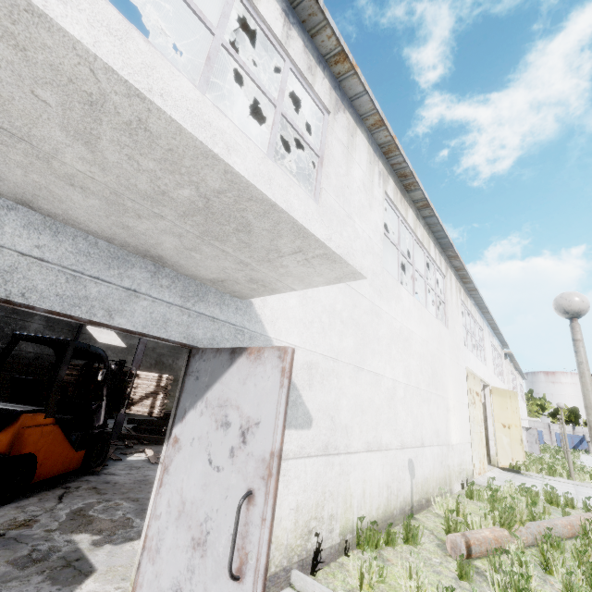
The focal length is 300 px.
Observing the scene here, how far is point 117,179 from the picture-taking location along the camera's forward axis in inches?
61.2

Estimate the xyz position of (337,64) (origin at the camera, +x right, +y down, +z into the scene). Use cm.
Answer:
(78, -437, 559)

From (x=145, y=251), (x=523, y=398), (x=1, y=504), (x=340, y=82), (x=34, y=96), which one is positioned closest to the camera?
(x=34, y=96)

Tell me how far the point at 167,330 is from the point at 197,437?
92 centimetres

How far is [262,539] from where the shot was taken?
1634 mm

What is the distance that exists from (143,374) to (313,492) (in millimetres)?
5366

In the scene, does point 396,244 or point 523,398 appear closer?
point 396,244

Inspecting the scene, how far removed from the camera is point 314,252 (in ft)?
6.66

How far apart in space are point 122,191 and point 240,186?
2.33 ft

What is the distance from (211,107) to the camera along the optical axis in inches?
129

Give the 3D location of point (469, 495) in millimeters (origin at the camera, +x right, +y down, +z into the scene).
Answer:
(4692, 5393, 8008)

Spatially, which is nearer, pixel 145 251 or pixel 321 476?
pixel 145 251

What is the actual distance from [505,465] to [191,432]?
18.3 meters

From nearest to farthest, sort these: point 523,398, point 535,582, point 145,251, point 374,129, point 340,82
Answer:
point 145,251 < point 535,582 < point 340,82 < point 374,129 < point 523,398

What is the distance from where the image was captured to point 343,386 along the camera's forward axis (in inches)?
183

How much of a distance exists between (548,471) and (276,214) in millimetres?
19599

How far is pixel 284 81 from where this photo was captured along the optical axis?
179 inches

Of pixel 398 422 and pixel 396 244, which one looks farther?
pixel 396 244

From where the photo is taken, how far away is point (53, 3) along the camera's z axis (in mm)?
883

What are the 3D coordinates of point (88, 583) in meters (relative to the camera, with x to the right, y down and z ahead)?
(-1.95, 2.69, 2.78)

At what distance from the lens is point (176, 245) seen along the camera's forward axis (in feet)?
7.20

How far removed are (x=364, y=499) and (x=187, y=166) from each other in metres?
5.36

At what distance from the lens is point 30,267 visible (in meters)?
1.92
